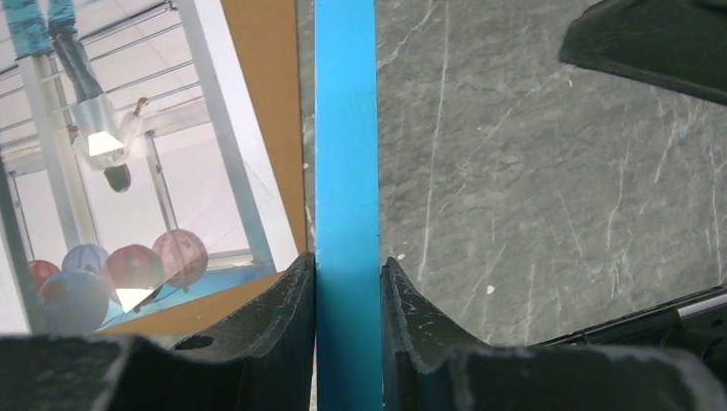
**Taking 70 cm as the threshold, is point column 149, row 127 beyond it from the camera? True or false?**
False

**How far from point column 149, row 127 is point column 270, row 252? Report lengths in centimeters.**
18.1 cm

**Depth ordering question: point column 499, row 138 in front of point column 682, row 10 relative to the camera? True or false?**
False

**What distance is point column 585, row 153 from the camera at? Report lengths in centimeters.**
50.5 cm

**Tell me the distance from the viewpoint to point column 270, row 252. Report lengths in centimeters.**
45.3 cm

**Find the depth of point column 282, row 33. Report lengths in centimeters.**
48.0 cm

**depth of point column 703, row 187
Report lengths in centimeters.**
51.6 cm

